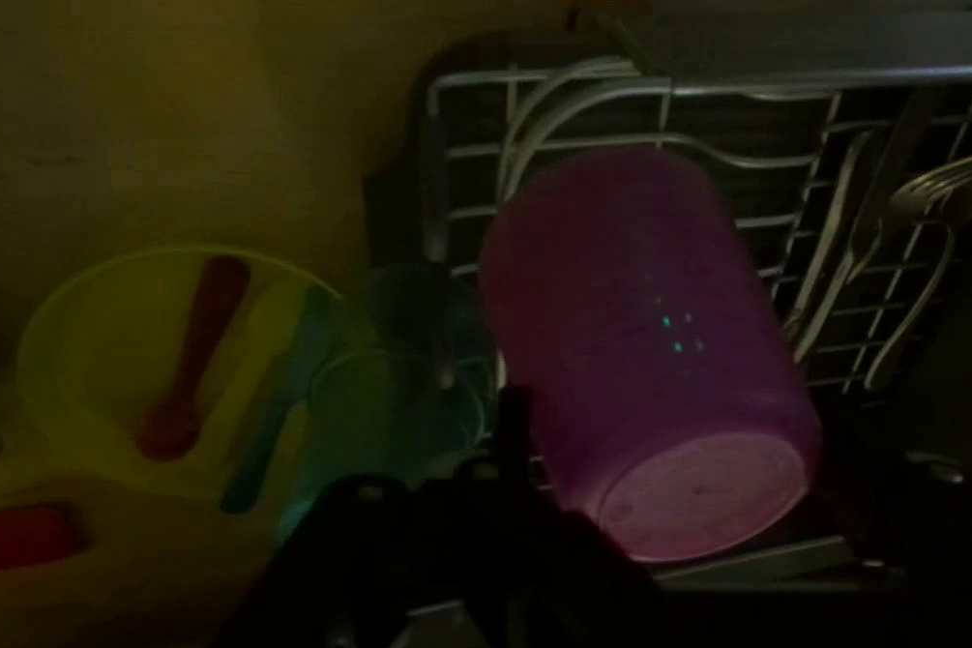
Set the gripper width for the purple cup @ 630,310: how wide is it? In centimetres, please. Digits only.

5.9

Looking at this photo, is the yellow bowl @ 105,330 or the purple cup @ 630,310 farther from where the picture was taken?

yellow bowl

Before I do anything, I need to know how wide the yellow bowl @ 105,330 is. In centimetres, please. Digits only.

12.1

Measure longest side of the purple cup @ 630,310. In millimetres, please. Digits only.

99

